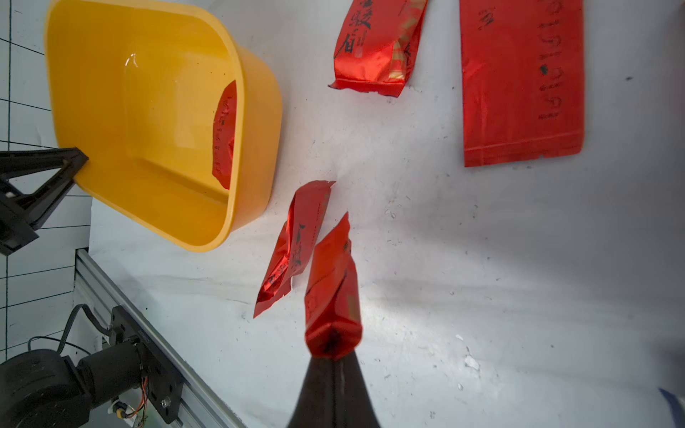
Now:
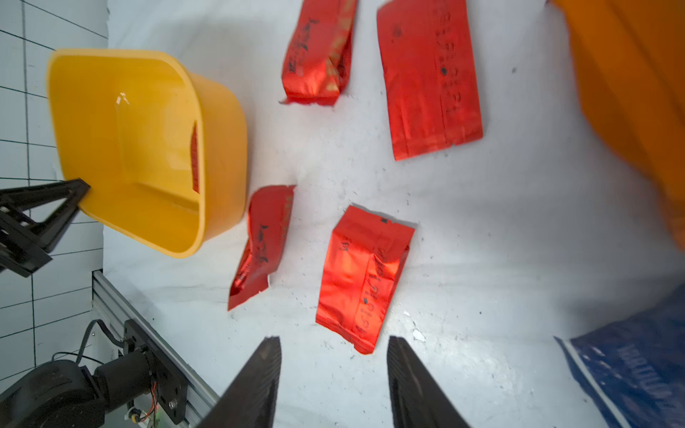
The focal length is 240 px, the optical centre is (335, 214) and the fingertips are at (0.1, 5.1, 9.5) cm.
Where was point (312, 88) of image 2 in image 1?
[371, 73]
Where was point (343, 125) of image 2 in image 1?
[400, 120]
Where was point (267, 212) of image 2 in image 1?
[307, 210]
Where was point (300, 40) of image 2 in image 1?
[360, 17]
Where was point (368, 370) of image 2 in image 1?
[405, 392]
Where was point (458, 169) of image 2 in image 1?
[543, 184]
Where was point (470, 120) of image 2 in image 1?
[569, 130]
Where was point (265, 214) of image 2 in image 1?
[305, 213]
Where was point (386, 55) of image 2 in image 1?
[469, 44]
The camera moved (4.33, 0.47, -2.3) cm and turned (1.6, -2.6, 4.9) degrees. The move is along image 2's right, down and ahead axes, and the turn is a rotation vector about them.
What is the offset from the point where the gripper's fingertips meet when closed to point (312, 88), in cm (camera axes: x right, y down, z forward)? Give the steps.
Match in image 1: (371, 73)
Lens distortion: small
Without the rotation = (371, 73) rotated by (-1.6, 2.6, -4.9) degrees = (370, 78)
Shift in x = 370 - 312 = 58 px
Pixels from centre = 370 - 335 = 35 px
Depth = (focal length * move right - pixels from centre * move ahead) / shift = (240 * 4.33 - 35 * (-2.3)) / 58 = (1039.2 - (-80.5)) / 58 = 1119.7 / 58 = 19.3 cm
Right of the camera ~ -1.8 cm
Down from the camera ~ -9.4 cm
From the fingertips = (right, down, depth) - fingertips = (-1.8, -9.4, 19.3) - (0.1, 5.1, 9.5) = (-1.9, -14.5, 9.8) cm
Between the fingers? no
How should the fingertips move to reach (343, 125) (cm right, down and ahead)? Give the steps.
Match in image 1: (400, 120)
Lens distortion: small
Without the rotation = (400, 120) rotated by (-1.6, 2.6, -4.9) degrees = (403, 121)
Shift in x = 403 - 343 = 60 px
Pixels from centre = 403 - 335 = 68 px
Depth = (focal length * move right - pixels from centre * move ahead) / shift = (240 * 4.33 - 68 * (-2.3)) / 60 = (1039.2 - (-156.4)) / 60 = 1195.6 / 60 = 19.9 cm
Right of the camera ~ 0.6 cm
Down from the camera ~ -6.9 cm
From the fingertips = (right, down, depth) - fingertips = (0.6, -6.9, 19.9) - (0.1, 5.1, 9.5) = (0.5, -12.0, 10.4) cm
Between the fingers? no
